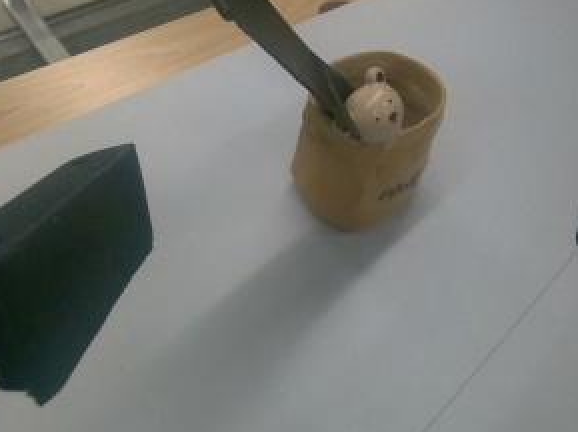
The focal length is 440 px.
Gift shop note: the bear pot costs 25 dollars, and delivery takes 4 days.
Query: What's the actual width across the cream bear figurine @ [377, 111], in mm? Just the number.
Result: 23
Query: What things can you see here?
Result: I can see a tan pot with a small bear figure and a dark strip in it, a dark angular object at the left, and a pale tabletop with a wooden surface behind it.
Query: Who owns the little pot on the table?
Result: I can't tell from the photo who owns it.
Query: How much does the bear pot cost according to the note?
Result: 25 dollars.
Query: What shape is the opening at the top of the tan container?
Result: Its opening is roughly round.
